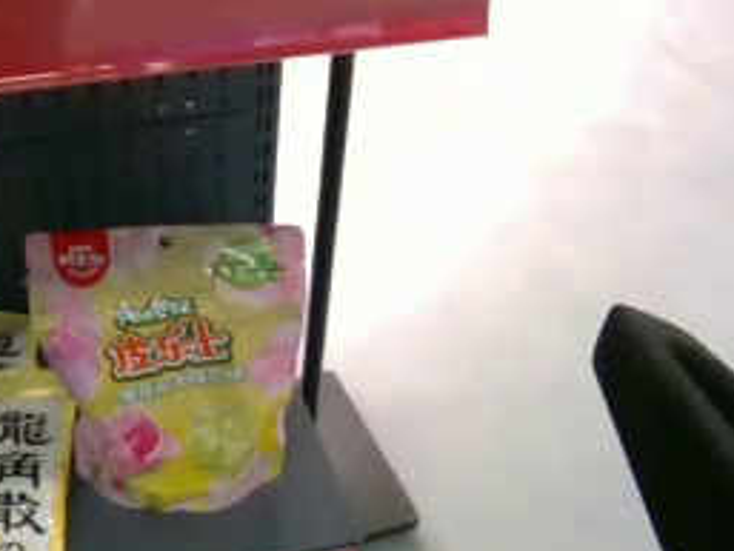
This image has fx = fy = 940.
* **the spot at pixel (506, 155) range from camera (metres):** 1.949
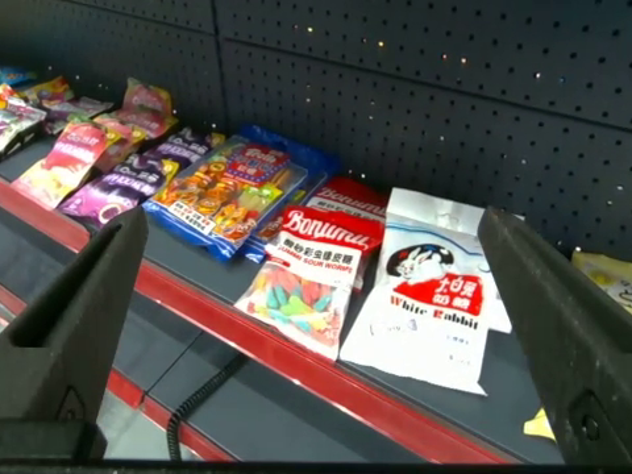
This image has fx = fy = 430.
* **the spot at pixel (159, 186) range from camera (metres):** 0.624
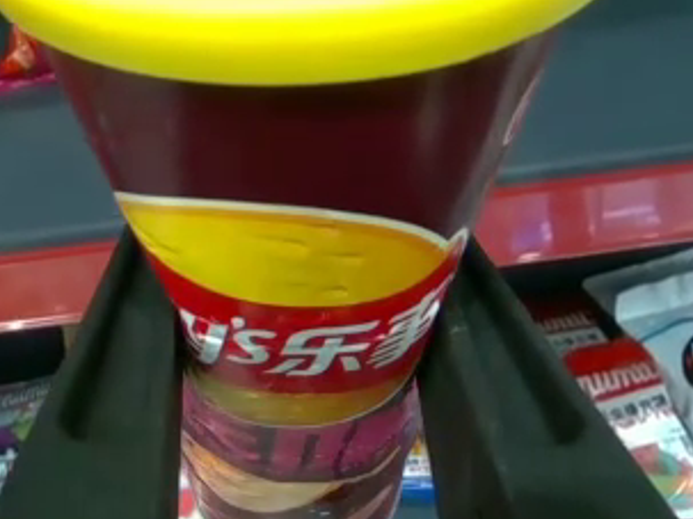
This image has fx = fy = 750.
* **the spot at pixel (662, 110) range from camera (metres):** 0.417
